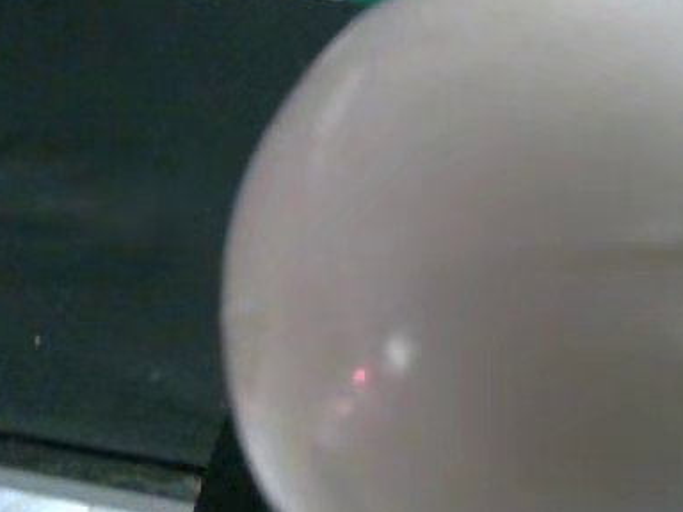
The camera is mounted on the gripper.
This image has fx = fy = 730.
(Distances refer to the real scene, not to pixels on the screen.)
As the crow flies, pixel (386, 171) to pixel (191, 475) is 31.1 cm.
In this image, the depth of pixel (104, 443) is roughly 36.6 cm.
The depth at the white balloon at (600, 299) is 6.7 cm.
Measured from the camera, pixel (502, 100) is 7.7 cm away.
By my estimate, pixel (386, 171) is 7.6 cm from the camera.
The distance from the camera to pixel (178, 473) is 35.8 cm.
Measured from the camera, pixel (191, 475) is 35.7 cm away.
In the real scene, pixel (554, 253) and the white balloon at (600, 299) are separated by 0.6 cm, point to point.
